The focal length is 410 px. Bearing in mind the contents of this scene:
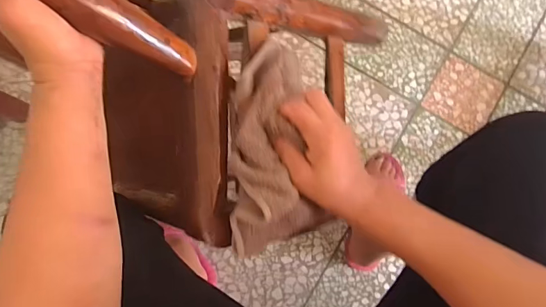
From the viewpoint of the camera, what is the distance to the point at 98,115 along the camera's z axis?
1.057ft

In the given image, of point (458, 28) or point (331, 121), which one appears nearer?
point (331, 121)

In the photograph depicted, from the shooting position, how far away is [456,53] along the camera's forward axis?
0.919 meters

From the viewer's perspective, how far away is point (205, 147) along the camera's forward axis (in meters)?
0.375

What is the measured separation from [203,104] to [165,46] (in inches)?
2.39

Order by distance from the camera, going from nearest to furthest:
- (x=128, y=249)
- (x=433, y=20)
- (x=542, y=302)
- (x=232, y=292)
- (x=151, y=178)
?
(x=542, y=302) → (x=128, y=249) → (x=151, y=178) → (x=232, y=292) → (x=433, y=20)

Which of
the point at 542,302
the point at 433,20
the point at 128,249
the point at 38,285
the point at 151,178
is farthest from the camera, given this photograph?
the point at 433,20

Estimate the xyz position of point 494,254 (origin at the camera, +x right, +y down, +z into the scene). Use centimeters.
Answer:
(19.8, 9.0, 36.1)

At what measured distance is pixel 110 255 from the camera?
0.327 metres

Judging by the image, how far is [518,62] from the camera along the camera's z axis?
3.029ft

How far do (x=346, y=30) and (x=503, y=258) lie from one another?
309mm

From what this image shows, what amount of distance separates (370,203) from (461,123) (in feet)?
2.066

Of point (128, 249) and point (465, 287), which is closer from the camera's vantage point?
point (465, 287)

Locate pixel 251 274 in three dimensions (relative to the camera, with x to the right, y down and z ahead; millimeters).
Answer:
(-44, 241, 811)

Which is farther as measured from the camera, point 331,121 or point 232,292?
point 232,292

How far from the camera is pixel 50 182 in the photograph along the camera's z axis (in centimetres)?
29.1

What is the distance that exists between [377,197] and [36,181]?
28.0 centimetres

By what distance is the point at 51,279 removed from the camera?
0.284 metres

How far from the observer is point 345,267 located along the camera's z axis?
82.5cm

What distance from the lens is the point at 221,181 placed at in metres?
0.381

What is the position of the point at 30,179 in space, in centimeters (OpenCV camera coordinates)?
(-17.2, 1.8, 28.7)

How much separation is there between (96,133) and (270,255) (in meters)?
0.562

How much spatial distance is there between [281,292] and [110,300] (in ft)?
1.753
